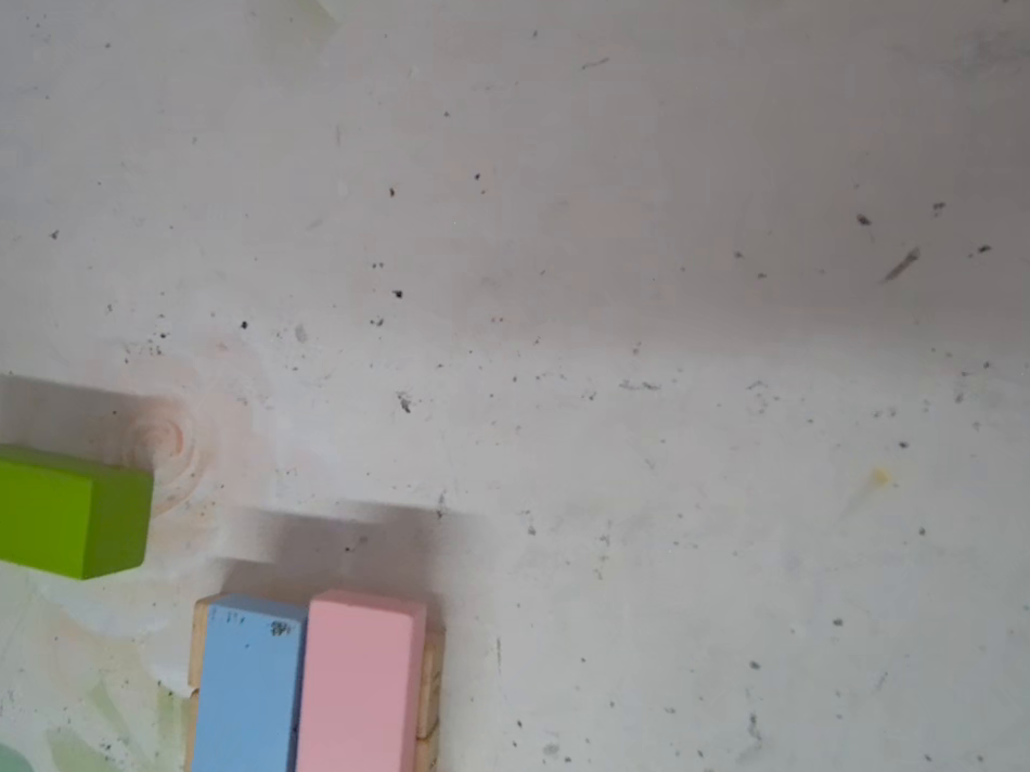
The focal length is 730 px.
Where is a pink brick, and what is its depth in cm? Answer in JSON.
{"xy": [363, 653], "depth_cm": 19.0}
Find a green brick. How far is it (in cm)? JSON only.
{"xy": [53, 513], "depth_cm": 21.5}
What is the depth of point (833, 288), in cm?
18.9
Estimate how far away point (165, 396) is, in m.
0.240
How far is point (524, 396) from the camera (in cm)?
20.9
